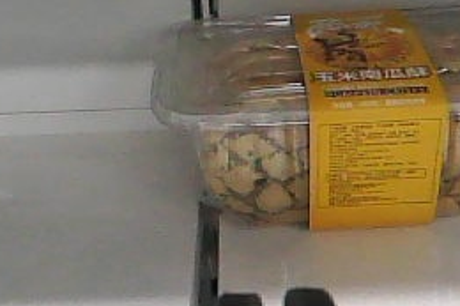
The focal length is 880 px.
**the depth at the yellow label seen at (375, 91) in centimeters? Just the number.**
46.7

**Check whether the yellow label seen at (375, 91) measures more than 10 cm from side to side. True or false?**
False.

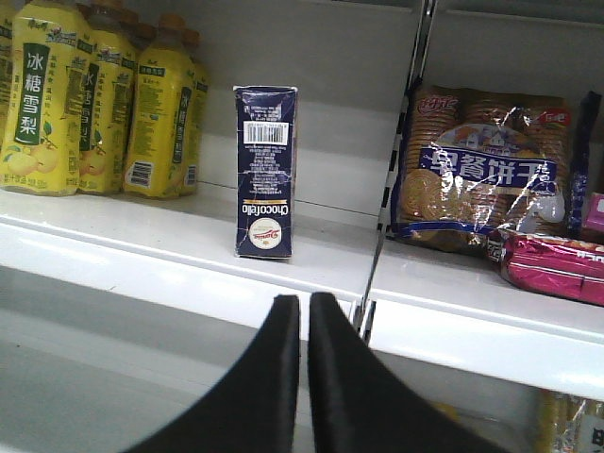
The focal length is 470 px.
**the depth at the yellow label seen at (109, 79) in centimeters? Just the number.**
49.2

